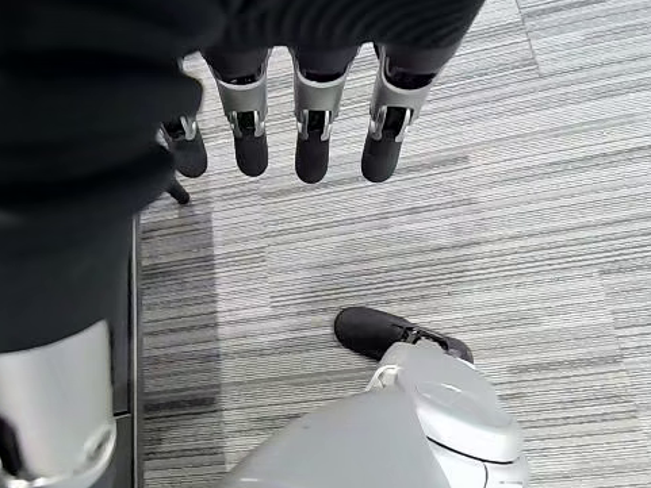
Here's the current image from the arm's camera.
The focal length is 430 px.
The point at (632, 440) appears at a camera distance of 21.8 in.
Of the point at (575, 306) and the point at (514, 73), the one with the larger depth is the point at (514, 73).
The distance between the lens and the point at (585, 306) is 23.7 in.
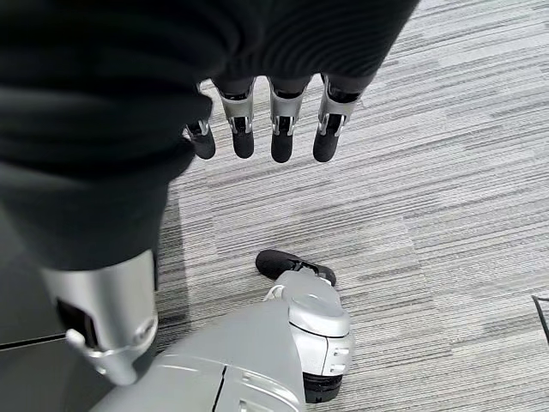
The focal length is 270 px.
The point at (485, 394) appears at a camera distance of 20.5 in.
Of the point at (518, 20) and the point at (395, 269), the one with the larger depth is the point at (518, 20).
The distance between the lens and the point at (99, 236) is 2.4 in.
